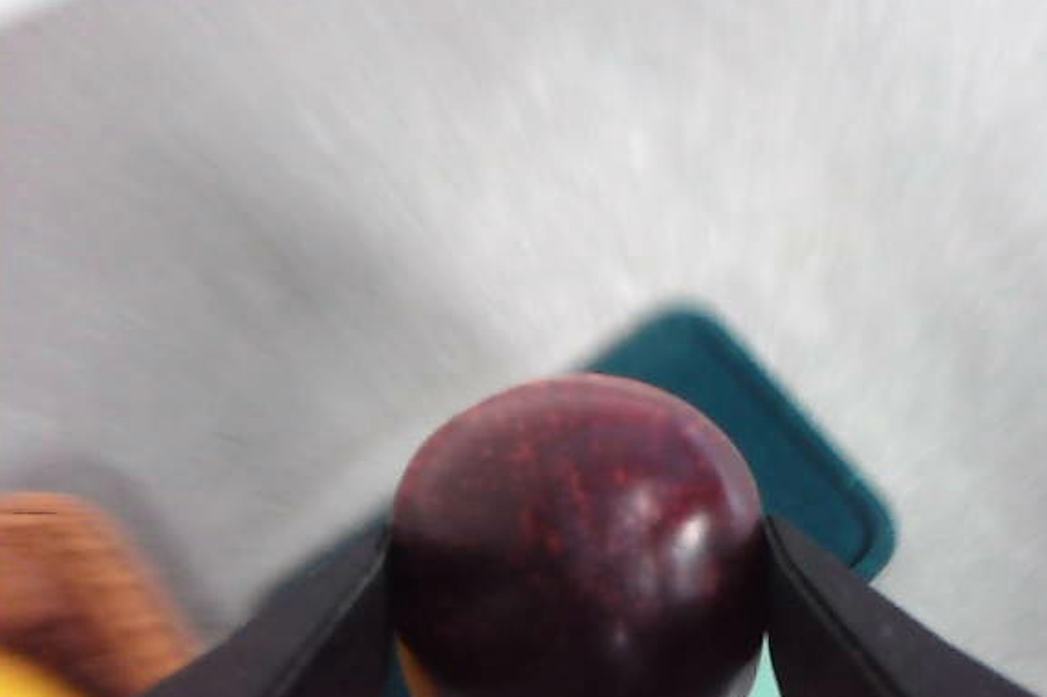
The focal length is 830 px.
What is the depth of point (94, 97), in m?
0.436
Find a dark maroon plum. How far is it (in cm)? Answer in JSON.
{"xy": [579, 540], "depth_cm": 10.0}
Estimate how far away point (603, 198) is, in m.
0.454
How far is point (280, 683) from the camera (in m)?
0.082
